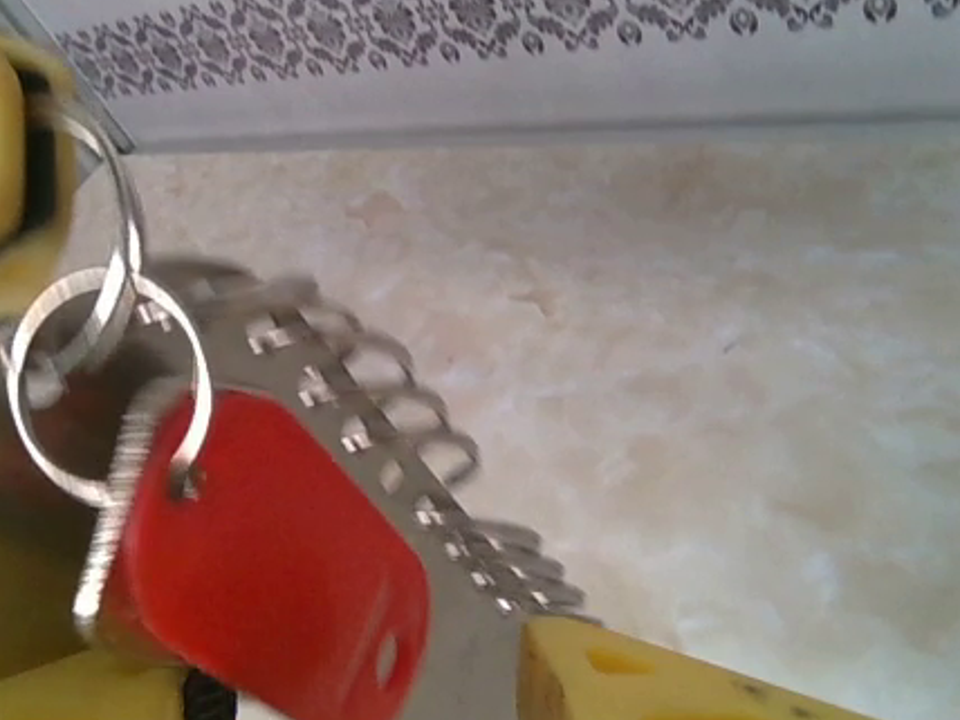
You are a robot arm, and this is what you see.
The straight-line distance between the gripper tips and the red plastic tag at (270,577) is 2.3 cm.
